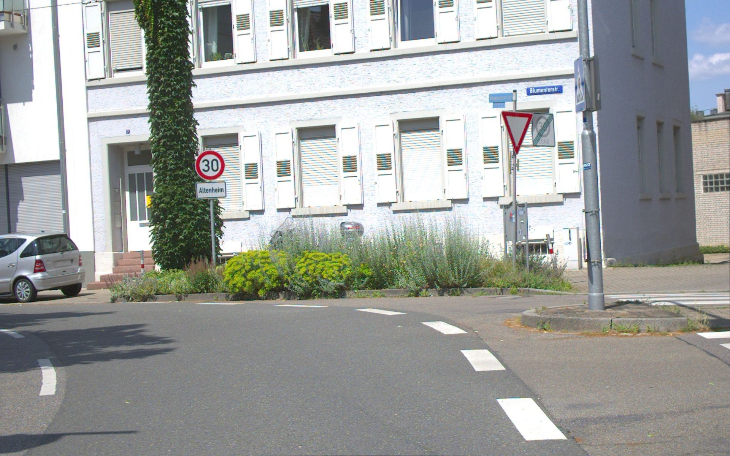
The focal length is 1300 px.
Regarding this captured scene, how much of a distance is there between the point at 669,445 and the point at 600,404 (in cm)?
151

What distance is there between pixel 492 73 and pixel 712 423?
2151 centimetres

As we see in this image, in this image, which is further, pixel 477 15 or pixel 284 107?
pixel 284 107

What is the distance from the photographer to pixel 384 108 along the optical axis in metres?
30.2

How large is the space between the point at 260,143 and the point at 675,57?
1186cm

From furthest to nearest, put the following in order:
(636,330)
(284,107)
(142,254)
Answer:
(142,254)
(284,107)
(636,330)

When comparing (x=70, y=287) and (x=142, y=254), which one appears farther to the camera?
(x=142, y=254)

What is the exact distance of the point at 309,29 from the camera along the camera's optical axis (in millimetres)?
31117

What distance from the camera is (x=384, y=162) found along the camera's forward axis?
99.0 ft

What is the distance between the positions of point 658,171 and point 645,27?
11.8 ft

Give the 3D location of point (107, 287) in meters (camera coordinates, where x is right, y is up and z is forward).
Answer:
(-6.33, -1.60, 32.37)

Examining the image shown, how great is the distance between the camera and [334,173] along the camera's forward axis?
30.8 meters

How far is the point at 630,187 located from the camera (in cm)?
2974

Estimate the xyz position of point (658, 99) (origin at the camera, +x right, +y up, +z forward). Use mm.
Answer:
(7479, 3122, 32945)

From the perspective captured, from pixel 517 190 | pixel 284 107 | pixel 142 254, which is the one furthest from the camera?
pixel 142 254

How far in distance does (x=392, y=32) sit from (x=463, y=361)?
19.3m

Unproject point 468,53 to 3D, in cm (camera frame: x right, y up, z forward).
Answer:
(239, 382, 2937)

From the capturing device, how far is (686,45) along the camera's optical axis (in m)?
36.6

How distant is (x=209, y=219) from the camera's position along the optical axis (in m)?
26.2

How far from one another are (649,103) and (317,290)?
41.2ft

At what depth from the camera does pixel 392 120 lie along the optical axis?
30.1 meters

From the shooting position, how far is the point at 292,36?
1220 inches

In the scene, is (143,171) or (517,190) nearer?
(517,190)
